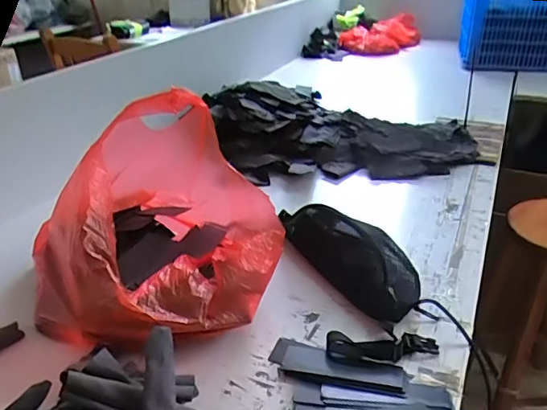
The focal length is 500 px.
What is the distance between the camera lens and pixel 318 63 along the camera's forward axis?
7.213 feet

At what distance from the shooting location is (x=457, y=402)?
0.597 metres

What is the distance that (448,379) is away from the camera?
628 millimetres

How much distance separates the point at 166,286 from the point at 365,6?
6.052ft

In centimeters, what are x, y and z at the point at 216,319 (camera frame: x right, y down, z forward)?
(-7.4, 14.9, 64.6)

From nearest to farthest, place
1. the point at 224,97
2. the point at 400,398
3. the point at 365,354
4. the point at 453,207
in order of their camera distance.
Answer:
the point at 400,398
the point at 365,354
the point at 453,207
the point at 224,97

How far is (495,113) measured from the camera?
169.4 cm

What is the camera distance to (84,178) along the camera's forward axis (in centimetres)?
71.8

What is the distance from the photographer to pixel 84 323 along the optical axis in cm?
63.7

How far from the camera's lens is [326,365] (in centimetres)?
63.3

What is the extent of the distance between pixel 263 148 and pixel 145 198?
42.8 cm

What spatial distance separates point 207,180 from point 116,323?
302 millimetres

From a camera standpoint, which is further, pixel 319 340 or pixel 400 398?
pixel 319 340

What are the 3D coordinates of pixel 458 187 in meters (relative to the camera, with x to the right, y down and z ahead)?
(0.399, -0.037, 1.076)

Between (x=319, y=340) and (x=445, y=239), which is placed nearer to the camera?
(x=319, y=340)

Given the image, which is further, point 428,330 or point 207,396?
point 428,330

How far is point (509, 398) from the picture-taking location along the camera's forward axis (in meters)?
1.352

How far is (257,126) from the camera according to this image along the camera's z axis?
1250 millimetres

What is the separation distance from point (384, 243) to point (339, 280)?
0.096 meters

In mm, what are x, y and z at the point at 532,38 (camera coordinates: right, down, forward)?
(1002, -644, 1930)

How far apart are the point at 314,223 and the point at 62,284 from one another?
1.331 ft

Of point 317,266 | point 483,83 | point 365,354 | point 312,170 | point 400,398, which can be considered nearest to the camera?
point 400,398

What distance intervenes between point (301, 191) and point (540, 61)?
1.335 metres
